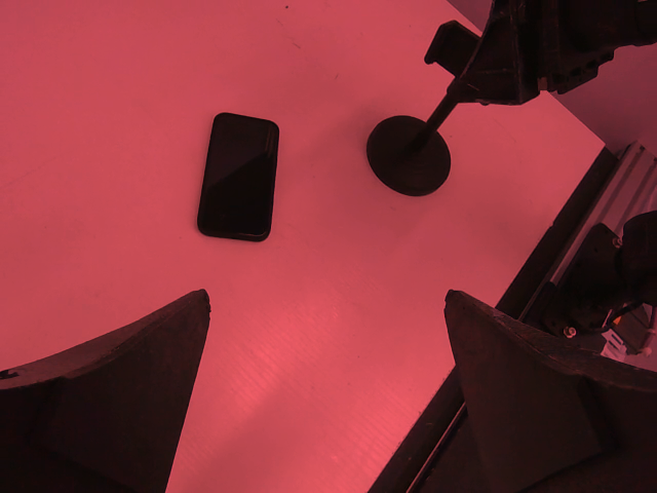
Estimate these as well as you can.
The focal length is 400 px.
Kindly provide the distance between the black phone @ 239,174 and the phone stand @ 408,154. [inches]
8.1 inches
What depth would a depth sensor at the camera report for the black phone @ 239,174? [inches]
17.1 inches
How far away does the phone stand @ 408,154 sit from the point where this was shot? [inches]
19.5 inches
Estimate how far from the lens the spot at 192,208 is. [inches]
16.4 inches
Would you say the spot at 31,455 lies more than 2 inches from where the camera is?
yes
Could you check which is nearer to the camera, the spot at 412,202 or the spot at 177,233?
the spot at 177,233
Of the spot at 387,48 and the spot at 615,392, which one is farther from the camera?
the spot at 387,48
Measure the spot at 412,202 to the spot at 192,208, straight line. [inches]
10.1 inches
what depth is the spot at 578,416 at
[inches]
2.7 inches
